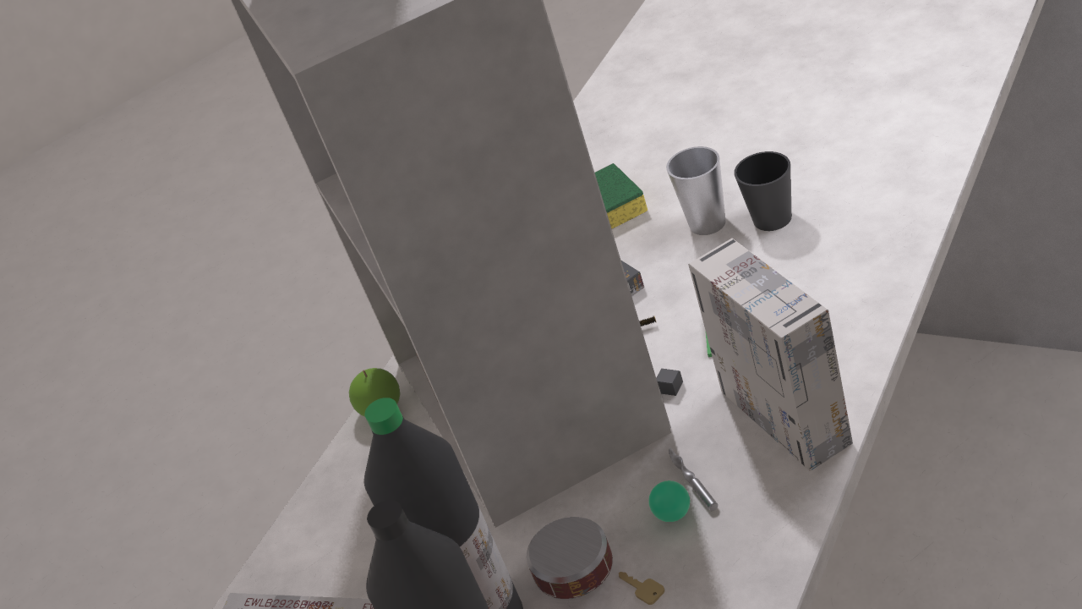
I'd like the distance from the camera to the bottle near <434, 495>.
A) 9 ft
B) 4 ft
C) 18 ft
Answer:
B
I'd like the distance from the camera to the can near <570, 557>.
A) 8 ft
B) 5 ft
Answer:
B
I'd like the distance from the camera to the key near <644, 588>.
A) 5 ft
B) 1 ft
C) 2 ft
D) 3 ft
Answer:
A
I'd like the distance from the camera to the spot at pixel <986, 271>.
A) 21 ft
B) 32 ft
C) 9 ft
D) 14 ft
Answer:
C
